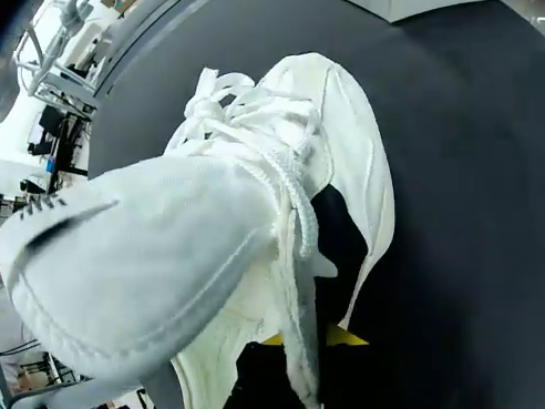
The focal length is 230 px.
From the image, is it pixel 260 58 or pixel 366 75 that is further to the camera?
pixel 260 58

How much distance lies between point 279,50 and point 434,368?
40.6 centimetres

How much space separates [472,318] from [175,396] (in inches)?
16.26

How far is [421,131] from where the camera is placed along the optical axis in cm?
17.6

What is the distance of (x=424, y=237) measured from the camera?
0.16 m

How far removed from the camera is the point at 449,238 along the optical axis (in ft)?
0.49

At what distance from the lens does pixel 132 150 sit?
381mm

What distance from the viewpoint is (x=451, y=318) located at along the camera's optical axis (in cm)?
13.6

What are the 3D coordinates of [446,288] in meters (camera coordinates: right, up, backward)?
(0.143, -0.067, -0.144)

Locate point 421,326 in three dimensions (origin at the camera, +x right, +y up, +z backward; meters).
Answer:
(0.123, -0.102, -0.147)

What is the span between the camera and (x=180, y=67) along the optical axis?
14.64 inches

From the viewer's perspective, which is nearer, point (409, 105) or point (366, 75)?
point (409, 105)

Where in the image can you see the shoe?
(355, 183)

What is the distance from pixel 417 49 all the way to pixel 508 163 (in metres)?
0.17

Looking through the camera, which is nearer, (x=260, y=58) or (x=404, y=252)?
(x=404, y=252)

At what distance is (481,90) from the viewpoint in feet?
0.49

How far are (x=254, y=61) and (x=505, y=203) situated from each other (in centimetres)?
34.0

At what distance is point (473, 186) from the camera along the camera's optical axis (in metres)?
0.15

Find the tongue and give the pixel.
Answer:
(133, 249)
